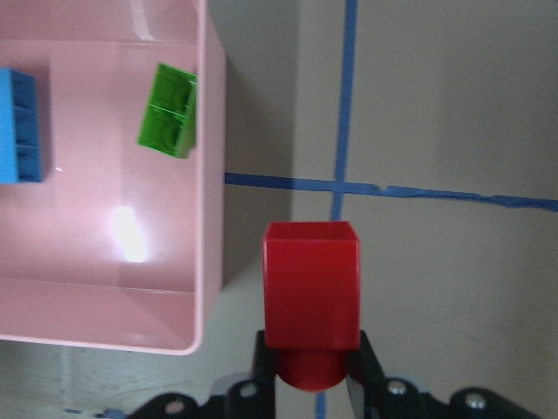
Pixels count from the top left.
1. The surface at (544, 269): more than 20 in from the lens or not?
Nope
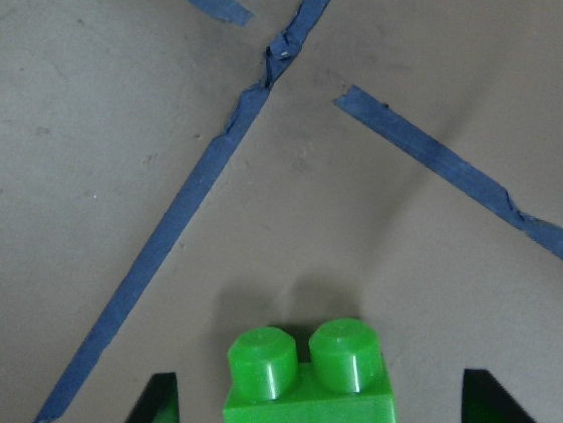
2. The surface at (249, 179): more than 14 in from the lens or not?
Nope
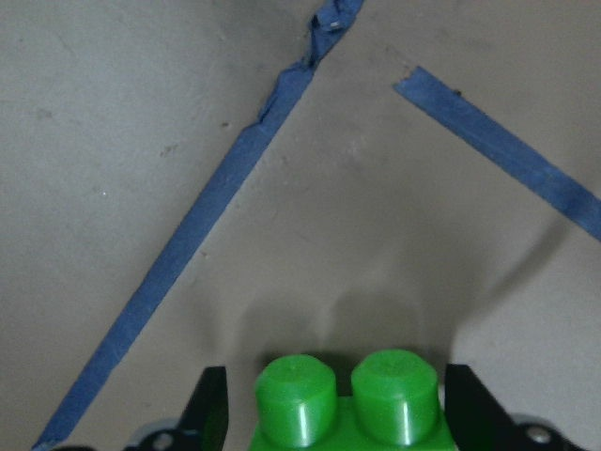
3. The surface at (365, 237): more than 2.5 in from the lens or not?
Yep
